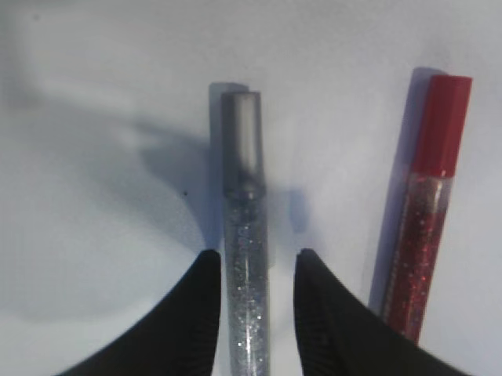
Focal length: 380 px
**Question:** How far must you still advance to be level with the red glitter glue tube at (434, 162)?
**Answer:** 20 millimeters

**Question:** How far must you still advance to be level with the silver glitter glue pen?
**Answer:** 10 millimeters

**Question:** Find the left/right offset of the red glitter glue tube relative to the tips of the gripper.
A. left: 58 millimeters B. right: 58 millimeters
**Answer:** B. right: 58 millimeters

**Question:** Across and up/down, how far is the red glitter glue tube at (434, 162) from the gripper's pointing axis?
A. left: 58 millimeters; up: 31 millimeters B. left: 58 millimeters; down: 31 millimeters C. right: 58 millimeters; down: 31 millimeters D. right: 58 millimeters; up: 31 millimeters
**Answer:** D. right: 58 millimeters; up: 31 millimeters

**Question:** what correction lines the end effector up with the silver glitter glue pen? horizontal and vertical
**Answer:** Left: 4 millimeters; up: 18 millimeters

